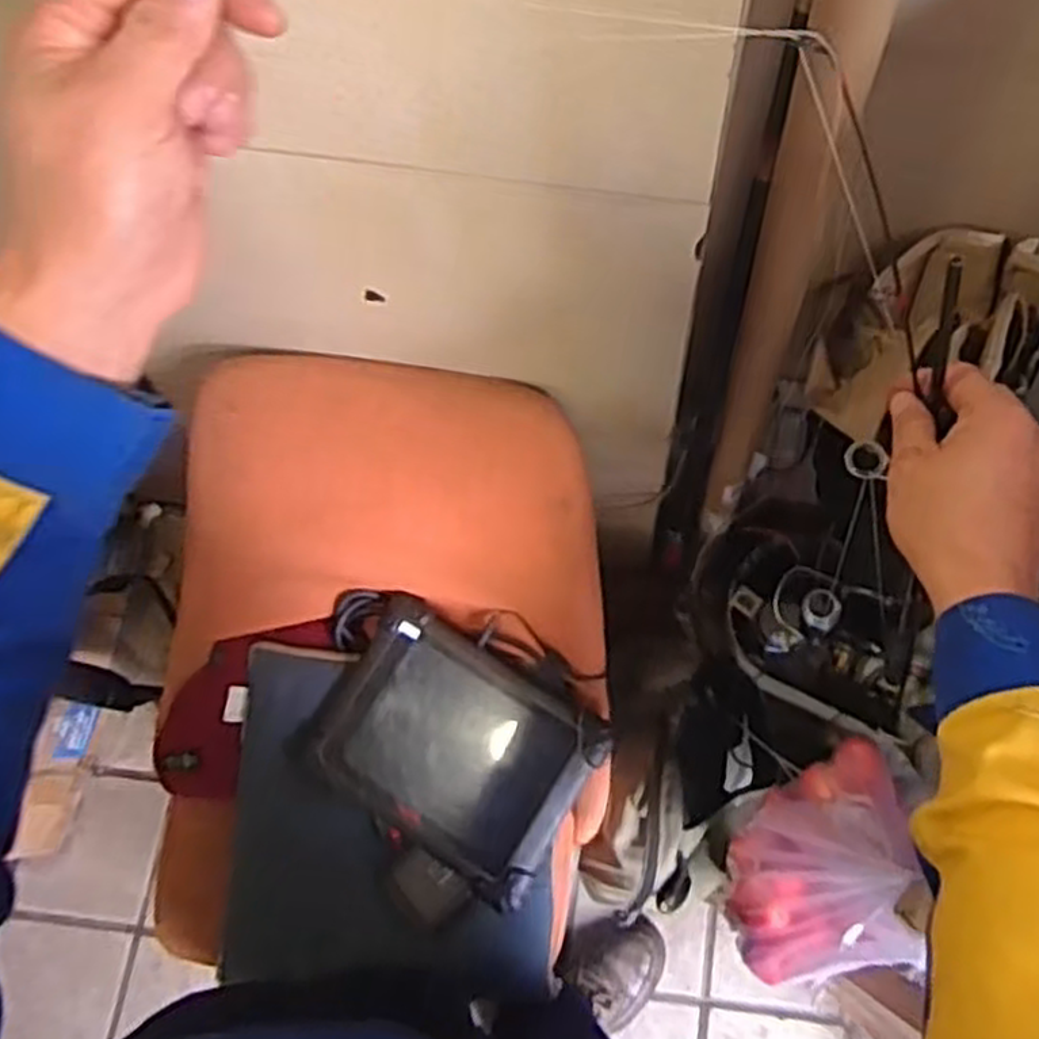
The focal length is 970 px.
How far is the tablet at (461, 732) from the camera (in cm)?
107.0
